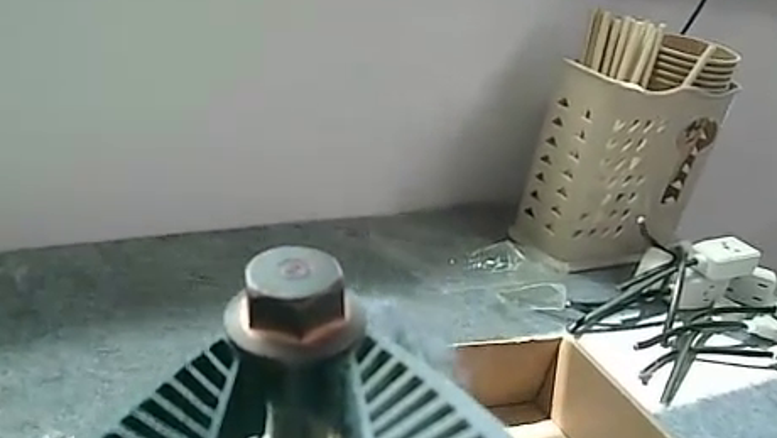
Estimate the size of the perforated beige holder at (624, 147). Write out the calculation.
Physical size ≈ 15.3 cm
Opposite edges: (586, 267), (647, 90)
Size in pixels = √((647 - 586)² + (267 - 90)²) = 187 px
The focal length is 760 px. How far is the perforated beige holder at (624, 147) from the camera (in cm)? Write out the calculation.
Depth = focal length × physical size / size in pixels = 760 × 15.3 / 187 = 62.2 cm
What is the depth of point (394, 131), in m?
0.61
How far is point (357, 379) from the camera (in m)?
0.11
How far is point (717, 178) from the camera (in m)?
0.85
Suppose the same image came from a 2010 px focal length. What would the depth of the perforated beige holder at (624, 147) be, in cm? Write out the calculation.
Depth = focal length × physical size / size in pixels = 2010 × 15.3 / 187 = 164.5 cm
